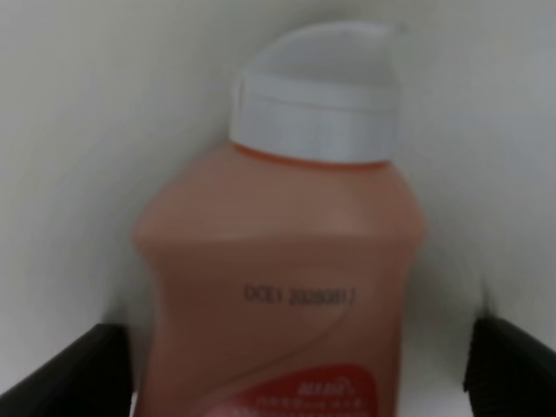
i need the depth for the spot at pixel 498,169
4.1 inches
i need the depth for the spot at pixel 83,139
4.2 inches
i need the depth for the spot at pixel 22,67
4.1 inches
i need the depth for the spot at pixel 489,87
4.0 inches
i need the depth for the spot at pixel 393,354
3.8 inches
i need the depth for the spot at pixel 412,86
4.0 inches
